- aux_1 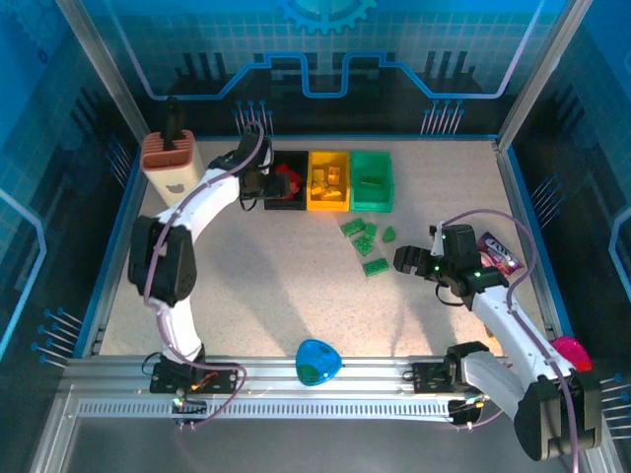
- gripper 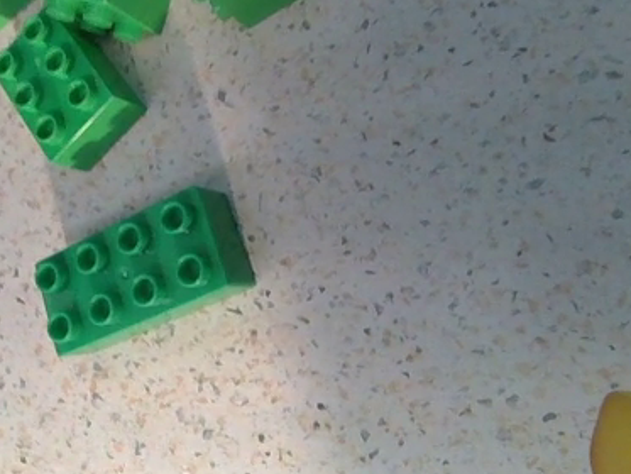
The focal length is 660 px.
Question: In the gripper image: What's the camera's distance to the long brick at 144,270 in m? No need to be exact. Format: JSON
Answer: {"result_m": 0.19}

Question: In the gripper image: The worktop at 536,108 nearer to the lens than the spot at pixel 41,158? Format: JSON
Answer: {"result": true}

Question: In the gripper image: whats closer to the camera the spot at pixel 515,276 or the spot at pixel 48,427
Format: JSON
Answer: {"result": "spot at pixel 515,276"}

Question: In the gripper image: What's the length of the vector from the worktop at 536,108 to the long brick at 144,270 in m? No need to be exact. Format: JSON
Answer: {"result_m": 0.12}

